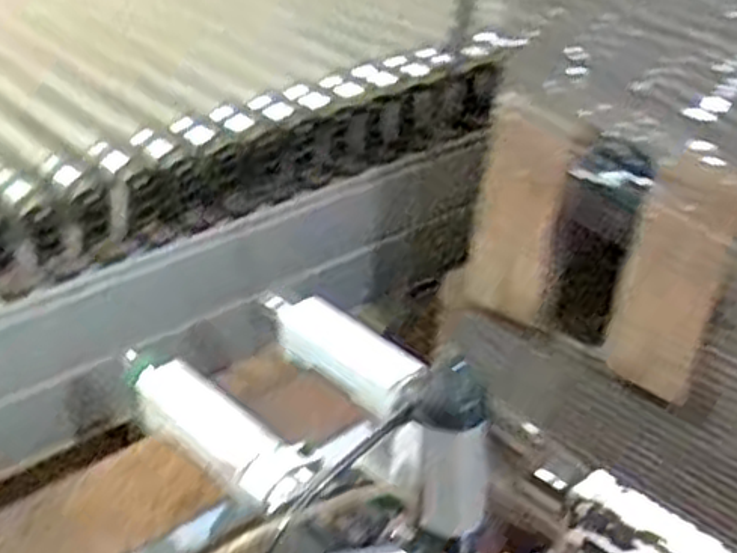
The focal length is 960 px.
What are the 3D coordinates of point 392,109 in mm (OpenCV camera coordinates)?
(37, -275, 1692)

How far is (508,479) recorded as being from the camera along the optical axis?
144.7cm

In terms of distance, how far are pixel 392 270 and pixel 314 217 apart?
0.17 meters

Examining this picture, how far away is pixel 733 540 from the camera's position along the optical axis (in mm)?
1230

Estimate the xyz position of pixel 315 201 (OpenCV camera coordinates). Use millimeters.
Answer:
(-95, -125, 1710)

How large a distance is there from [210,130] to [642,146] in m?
0.73

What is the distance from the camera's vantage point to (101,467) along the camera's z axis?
99.5 cm

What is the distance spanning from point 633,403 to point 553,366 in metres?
0.12

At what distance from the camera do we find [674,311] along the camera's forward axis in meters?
1.22

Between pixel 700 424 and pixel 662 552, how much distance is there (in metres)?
0.44

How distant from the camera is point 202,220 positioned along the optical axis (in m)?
1.59

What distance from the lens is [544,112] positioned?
1.27 metres

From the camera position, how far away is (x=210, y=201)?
63.20 inches

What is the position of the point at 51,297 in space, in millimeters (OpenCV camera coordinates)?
(-476, 33, 1418)

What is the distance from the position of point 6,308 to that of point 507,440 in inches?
30.08

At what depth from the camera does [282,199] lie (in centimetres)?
168.5

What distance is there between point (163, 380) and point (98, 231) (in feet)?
1.59

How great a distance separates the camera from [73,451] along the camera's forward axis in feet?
4.97

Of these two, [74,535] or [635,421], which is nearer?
[74,535]
